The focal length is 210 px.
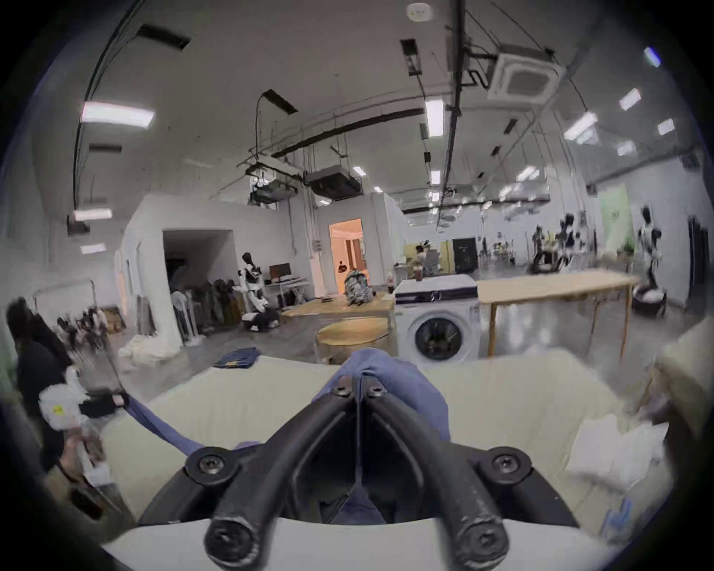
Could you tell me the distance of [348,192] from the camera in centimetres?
610.6

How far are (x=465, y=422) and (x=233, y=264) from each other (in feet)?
18.427

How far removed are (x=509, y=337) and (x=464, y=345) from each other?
1.409 metres

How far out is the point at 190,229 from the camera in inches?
140.87

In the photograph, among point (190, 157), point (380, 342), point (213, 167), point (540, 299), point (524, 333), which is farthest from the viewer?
point (213, 167)

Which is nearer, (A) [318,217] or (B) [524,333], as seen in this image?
(B) [524,333]

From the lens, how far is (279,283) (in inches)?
220.33

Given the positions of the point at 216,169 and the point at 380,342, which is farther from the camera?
the point at 216,169

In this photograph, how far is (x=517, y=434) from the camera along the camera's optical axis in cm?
38.7

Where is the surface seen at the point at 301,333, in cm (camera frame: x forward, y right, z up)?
(358.5, -97.2, -83.7)

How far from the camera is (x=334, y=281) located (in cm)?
694.6

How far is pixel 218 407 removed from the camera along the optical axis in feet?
2.311

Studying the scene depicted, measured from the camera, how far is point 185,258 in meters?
5.245

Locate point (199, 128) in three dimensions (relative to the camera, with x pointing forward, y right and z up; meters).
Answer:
(3.515, -4.174, 4.180)

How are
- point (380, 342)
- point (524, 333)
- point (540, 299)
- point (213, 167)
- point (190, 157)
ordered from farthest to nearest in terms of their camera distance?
1. point (213, 167)
2. point (190, 157)
3. point (524, 333)
4. point (380, 342)
5. point (540, 299)

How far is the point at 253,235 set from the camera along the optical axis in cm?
534.8

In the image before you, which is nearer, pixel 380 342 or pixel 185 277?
pixel 380 342

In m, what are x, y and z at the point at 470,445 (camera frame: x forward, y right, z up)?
(0.423, 0.317, -0.446)

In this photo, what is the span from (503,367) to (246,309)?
5.422 meters

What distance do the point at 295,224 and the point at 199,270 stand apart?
342.5 cm

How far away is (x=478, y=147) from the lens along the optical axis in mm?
6350

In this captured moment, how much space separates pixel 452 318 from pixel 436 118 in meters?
3.519

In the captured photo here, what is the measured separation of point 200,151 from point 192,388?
7.199 metres
